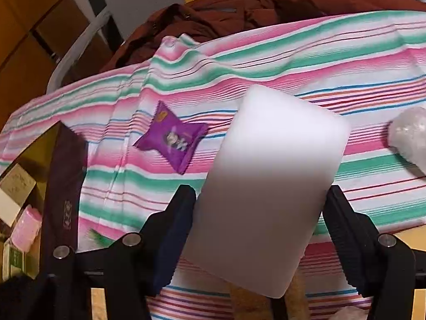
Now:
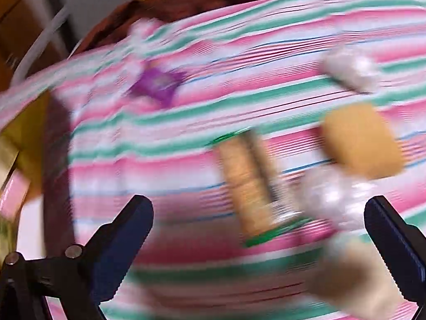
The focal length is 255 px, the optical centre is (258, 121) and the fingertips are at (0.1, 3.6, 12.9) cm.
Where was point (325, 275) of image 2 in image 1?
out of view
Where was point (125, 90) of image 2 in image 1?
[135, 139]
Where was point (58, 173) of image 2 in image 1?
[67, 220]
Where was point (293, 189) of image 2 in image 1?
out of view
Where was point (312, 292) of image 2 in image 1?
out of view
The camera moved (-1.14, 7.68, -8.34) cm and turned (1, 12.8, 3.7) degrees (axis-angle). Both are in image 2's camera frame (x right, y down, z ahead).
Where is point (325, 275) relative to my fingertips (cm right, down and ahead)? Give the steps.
Same point in image 1: out of view, so can't triangulate
Estimated depth ≈ 14.4 cm
Right of the camera ≈ 4.5 cm
Down from the camera ≈ 10.3 cm
Offset = (right, down, depth) - fingertips = (4.5, 10.3, 14.4) - (0.1, 3.6, 12.9) = (4.4, 6.7, 1.5) cm
Between the fingers? no
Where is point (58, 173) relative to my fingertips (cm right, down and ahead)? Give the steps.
Same point in image 1: (67, 220)
Lens distortion: too large to triangulate
Estimated depth ≈ 22.9 cm
Right of the camera ≈ -23.7 cm
Down from the camera ≈ 6.2 cm
Offset = (right, down, depth) - fingertips = (-23.7, 6.2, 22.9) - (0.1, 3.6, 12.9) = (-23.8, 2.6, 10.0) cm
Between the fingers? no
